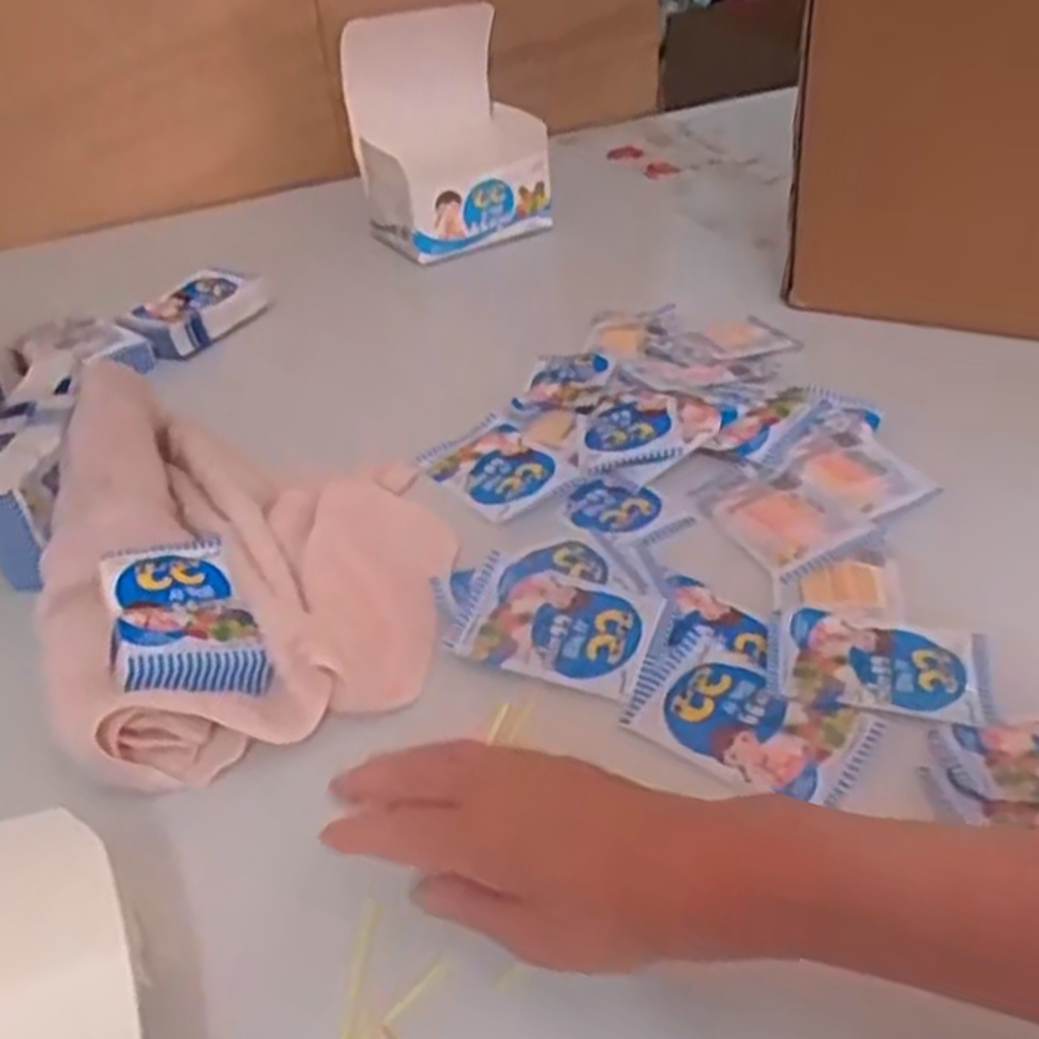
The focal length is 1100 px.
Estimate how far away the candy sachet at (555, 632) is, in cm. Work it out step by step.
Edge pixels: (471, 586), (646, 652)
Real span ≈ 9.4 cm
Span in the image = √((646 − 471)² + (652 − 586)²) = 187 px
Depth = focal length × real span / span in the image = 1100 × 9.4 / 187 = 55.3 cm
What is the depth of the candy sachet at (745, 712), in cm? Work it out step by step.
Edge pixels: (641, 673), (856, 778)
Real span ≈ 11.0 cm
Span in the image = √((856 − 641)² + (778 − 673)²) = 239 px
Depth = focal length × real span / span in the image = 1100 × 11.0 / 239 = 50.6 cm
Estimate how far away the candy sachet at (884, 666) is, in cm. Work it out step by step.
Edge pixels: (773, 649), (990, 684)
Real span ≈ 10.4 cm
Span in the image = √((990 − 773)² + (684 − 649)²) = 220 px
Depth = focal length × real span / span in the image = 1100 × 10.4 / 220 = 52.0 cm
